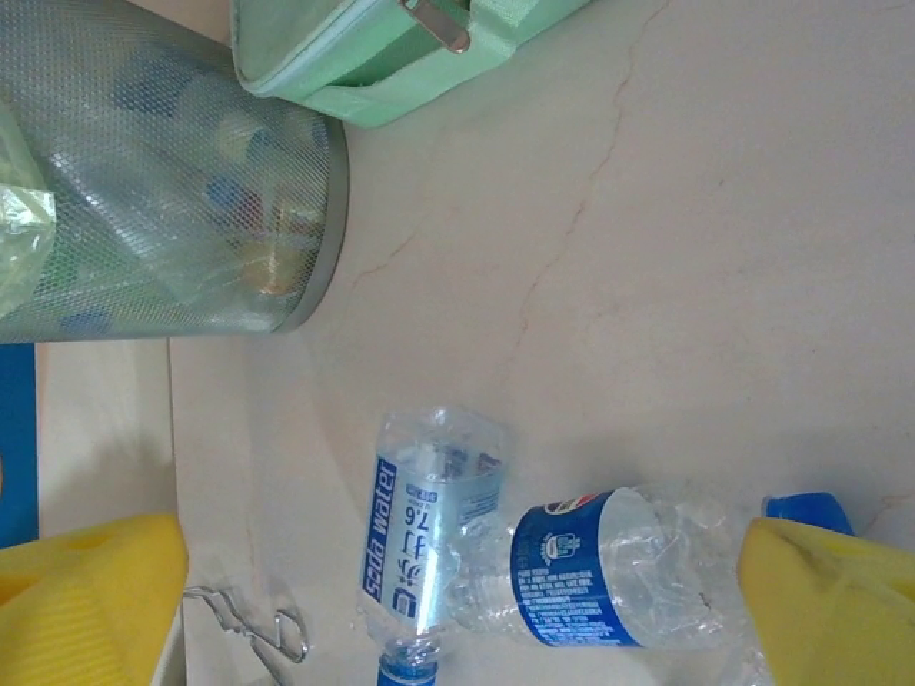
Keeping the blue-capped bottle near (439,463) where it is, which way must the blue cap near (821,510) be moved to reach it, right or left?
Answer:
left
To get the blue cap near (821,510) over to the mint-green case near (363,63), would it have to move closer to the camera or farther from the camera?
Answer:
farther
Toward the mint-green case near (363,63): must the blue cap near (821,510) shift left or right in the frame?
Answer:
left
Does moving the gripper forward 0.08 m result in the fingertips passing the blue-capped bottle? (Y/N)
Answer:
N
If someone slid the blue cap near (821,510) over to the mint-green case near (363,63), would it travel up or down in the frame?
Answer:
up
